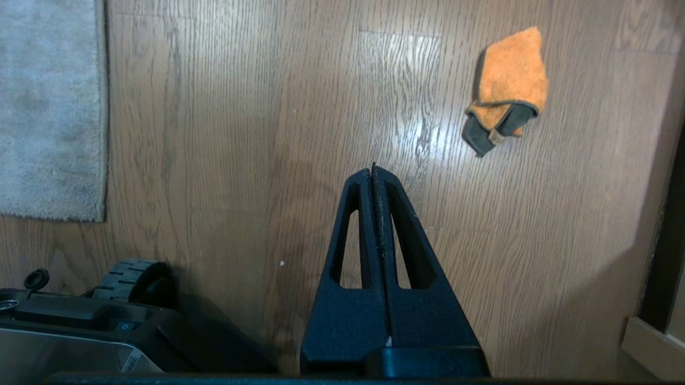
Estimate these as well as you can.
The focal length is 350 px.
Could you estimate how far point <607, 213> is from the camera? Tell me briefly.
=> About 542 millimetres.
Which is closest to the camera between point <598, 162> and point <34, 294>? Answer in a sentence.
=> Point <34, 294> is nearer the lens.
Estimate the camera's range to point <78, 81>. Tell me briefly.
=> About 536 millimetres.
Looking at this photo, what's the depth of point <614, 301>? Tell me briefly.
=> Somewhere near 564 millimetres.
